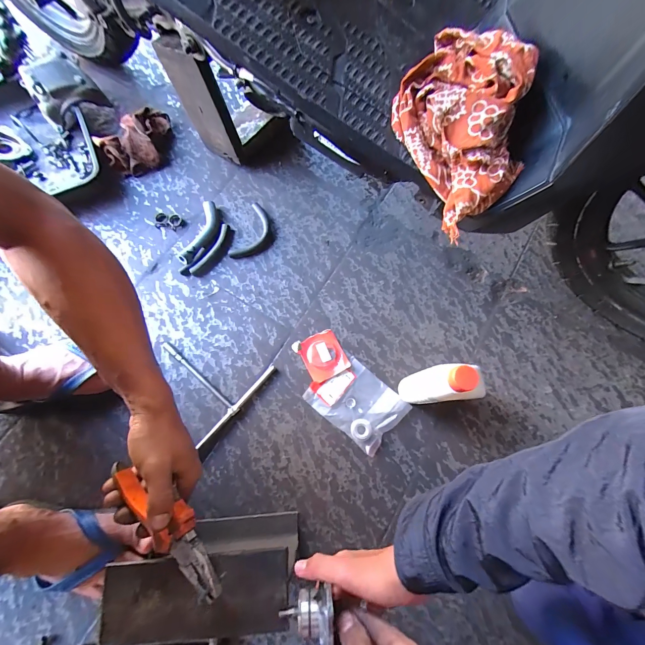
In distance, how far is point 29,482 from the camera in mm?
481

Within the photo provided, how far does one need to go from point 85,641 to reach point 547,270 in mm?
952

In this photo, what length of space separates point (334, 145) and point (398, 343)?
341 millimetres

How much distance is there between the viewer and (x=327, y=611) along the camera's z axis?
290mm

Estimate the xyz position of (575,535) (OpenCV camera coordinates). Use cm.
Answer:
(15.0, 12.7, 18.4)

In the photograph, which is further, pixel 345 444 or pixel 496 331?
pixel 496 331

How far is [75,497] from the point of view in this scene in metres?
0.485

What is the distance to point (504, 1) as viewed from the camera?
1.024 feet

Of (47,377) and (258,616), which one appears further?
(47,377)

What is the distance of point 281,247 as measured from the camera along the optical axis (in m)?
0.620

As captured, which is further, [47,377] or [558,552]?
[47,377]

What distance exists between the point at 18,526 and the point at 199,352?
30.7 centimetres

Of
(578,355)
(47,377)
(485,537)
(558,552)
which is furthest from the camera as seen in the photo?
(578,355)

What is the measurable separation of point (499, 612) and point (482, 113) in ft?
2.101

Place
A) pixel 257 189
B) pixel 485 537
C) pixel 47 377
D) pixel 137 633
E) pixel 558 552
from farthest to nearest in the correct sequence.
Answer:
pixel 257 189
pixel 47 377
pixel 137 633
pixel 485 537
pixel 558 552

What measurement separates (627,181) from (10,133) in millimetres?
1125

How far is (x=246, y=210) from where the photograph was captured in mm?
642

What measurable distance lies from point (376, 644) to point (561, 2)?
1.956 ft

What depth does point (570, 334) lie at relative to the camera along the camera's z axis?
570 mm

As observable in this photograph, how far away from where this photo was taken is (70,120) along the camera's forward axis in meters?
0.673

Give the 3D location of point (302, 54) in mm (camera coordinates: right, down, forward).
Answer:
(-21, -279, 323)

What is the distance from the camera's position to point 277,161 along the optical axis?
67.0 centimetres

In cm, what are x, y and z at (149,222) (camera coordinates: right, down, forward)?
(-35.2, -20.4, 63.1)
